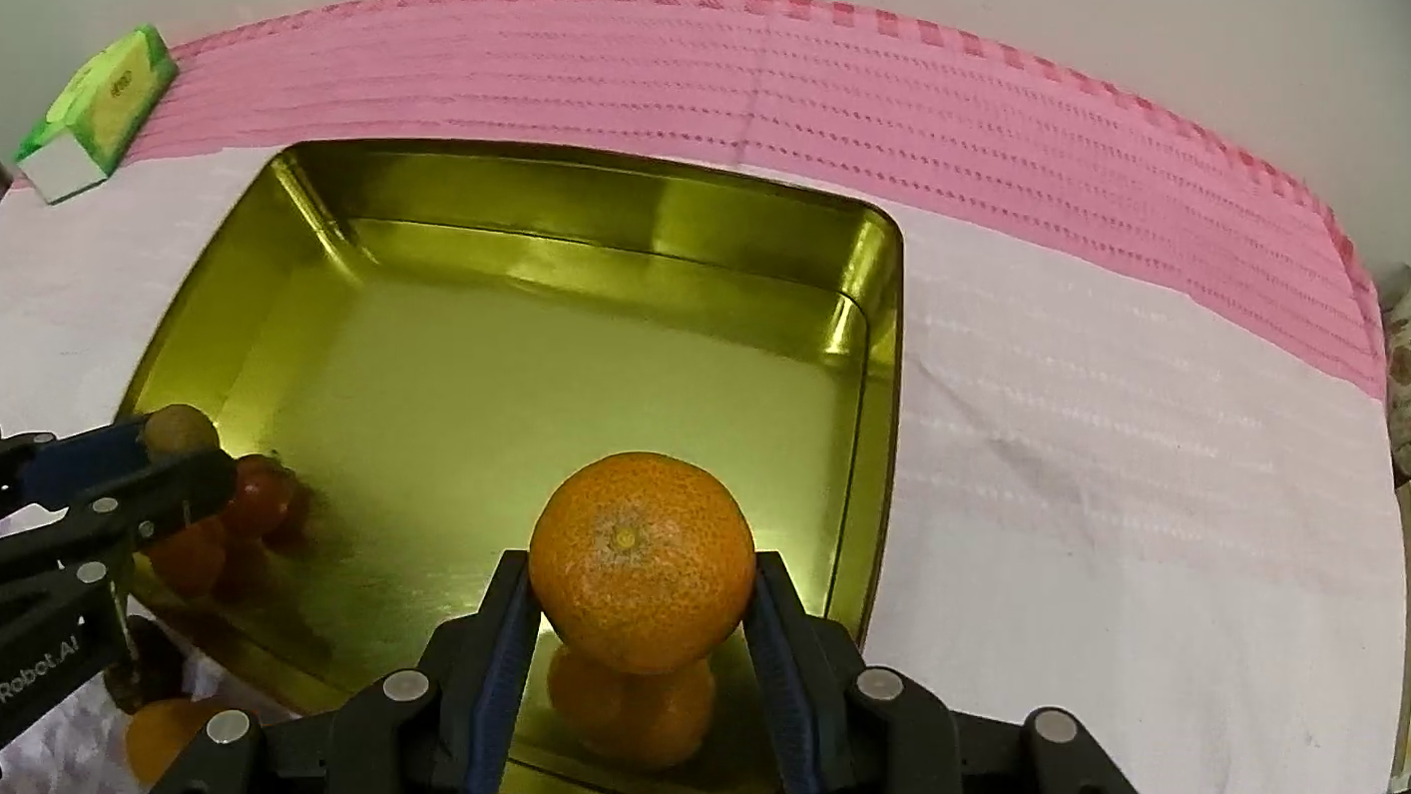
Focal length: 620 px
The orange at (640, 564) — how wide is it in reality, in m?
about 0.040 m
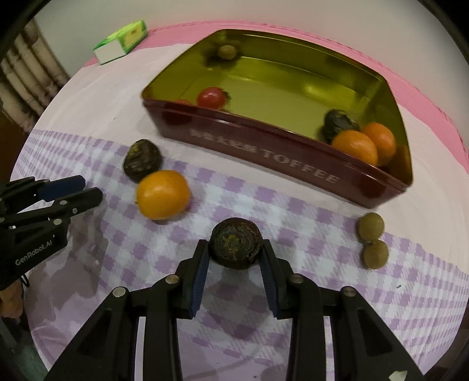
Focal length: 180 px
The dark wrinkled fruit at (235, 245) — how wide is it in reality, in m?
about 0.032 m
